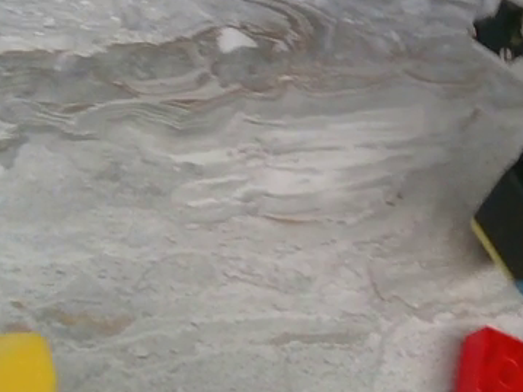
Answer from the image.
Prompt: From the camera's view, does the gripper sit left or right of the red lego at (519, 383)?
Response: left

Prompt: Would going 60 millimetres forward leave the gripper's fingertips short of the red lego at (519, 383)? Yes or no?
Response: yes

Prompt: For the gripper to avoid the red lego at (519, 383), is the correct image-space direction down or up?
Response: up

